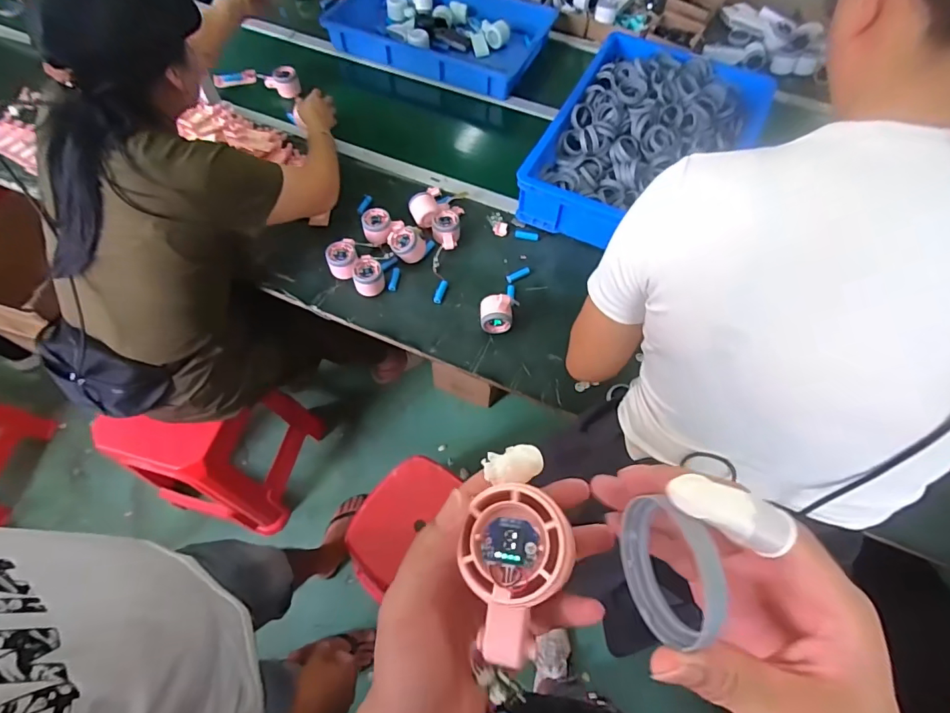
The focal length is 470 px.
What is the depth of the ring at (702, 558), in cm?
19.6
